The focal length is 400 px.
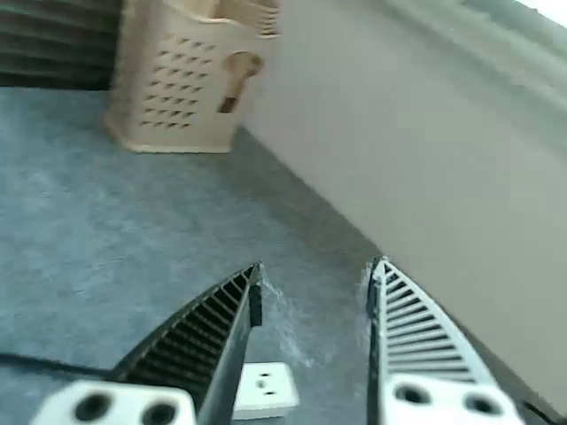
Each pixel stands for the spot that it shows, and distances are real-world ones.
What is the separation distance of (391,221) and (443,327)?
0.406 m

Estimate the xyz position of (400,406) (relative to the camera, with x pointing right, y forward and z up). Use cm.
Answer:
(2.1, 7.1, -3.5)

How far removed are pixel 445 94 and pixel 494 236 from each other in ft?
0.523

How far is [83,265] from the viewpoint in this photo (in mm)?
292

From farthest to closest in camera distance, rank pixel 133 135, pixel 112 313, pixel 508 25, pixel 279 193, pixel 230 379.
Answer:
1. pixel 279 193
2. pixel 133 135
3. pixel 508 25
4. pixel 112 313
5. pixel 230 379

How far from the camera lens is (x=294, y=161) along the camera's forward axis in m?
0.548

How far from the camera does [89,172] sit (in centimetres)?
37.1

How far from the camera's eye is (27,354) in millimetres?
229

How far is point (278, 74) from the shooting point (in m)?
0.534

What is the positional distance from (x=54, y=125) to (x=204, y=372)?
397 mm

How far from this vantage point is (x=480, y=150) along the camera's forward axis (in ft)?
1.362

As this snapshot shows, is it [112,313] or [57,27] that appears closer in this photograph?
[112,313]

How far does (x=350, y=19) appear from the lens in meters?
0.462

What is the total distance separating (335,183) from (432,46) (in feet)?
0.630

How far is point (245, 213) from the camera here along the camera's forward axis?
43.4 centimetres

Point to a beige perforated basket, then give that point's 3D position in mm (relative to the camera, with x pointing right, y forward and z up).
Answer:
(185, 76), at (-97, 399, 135)

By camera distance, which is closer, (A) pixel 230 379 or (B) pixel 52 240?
(A) pixel 230 379

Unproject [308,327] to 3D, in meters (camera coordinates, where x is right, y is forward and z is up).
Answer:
(0.022, 0.347, -0.100)

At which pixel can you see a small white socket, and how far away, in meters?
[262, 390], 0.259 meters
